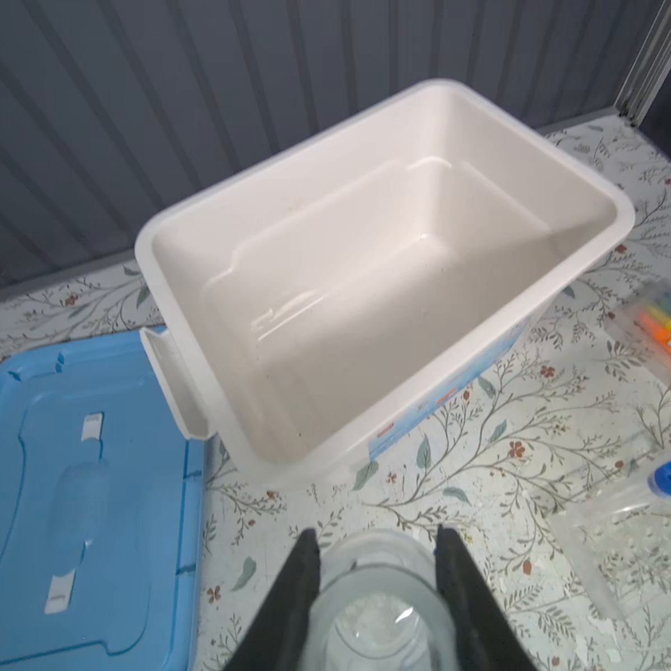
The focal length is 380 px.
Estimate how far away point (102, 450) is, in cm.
38.4
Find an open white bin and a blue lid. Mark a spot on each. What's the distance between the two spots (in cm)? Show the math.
Open white bin: at (588, 173), depth ≈ 30.0 cm
Blue lid: at (31, 494), depth ≈ 36.6 cm
Gap across the image ≈ 57.0 cm
Depth gap = 36.6 − 30.0 = 6.6 cm
Straight-line distance = √(gap across the image² + depth gap²) = √(57.0² + 6.6²) = 57.4 cm
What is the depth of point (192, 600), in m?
0.32
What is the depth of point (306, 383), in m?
0.41
